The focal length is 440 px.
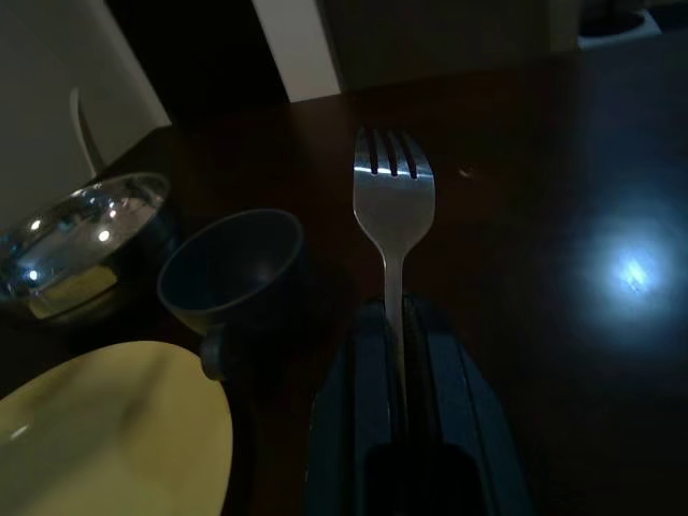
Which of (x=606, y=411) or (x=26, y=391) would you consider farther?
(x=26, y=391)

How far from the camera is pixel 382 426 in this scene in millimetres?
68

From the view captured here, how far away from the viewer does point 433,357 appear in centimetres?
7.8

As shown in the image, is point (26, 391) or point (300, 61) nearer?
point (26, 391)

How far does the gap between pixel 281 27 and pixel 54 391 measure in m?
0.87

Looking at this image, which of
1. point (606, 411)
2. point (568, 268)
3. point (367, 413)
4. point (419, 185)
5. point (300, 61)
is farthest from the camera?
point (300, 61)

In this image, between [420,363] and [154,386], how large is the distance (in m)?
0.22

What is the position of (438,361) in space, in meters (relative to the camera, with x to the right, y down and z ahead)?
(0.017, 0.019, 0.077)

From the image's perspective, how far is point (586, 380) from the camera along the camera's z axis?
19.1 centimetres

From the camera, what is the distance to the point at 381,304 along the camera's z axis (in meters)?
0.10

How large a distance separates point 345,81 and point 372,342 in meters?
1.02

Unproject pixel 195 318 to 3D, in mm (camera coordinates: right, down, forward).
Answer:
(-77, 34, 226)

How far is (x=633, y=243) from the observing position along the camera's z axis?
9.76 inches

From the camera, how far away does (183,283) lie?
267 mm

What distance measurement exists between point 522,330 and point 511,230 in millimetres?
84

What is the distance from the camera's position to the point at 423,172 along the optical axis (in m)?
0.13

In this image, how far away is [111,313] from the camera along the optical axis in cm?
31.2

